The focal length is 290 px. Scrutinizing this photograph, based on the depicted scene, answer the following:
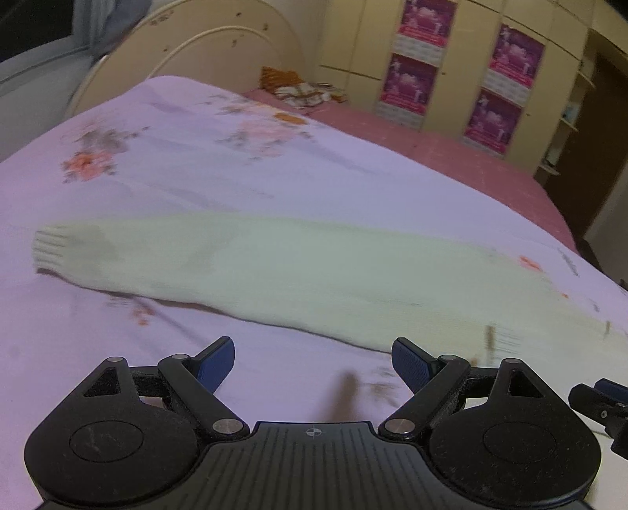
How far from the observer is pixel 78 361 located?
0.449ft

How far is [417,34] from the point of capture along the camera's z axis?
1.59m

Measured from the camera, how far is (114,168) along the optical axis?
0.901 feet

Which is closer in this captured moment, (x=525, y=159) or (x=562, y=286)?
(x=562, y=286)

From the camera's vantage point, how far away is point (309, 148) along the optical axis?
37.4 centimetres

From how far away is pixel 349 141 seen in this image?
0.42 metres

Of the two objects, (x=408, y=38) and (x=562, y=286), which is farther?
(x=408, y=38)

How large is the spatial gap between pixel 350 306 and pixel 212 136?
302 millimetres

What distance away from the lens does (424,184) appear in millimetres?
375

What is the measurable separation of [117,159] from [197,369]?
1.082 feet

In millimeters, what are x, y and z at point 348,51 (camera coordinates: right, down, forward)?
(263, -1828, 1888)

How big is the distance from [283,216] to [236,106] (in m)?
0.29

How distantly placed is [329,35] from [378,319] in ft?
8.49

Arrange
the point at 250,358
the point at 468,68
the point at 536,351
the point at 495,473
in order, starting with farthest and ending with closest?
the point at 468,68 → the point at 536,351 → the point at 250,358 → the point at 495,473

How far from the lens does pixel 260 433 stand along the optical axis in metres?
0.06

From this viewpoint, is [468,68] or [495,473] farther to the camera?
[468,68]

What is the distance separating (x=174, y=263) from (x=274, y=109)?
1.174 feet

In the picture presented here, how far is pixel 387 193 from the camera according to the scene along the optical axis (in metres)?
0.33

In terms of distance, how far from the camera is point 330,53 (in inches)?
76.54

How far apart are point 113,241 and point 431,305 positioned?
0.28 metres

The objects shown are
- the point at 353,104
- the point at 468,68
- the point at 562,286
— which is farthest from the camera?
the point at 353,104

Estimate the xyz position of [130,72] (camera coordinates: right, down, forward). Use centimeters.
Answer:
(-67.3, -73.5, 71.6)

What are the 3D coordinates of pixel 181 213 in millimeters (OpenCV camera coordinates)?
(-125, -57, 249)
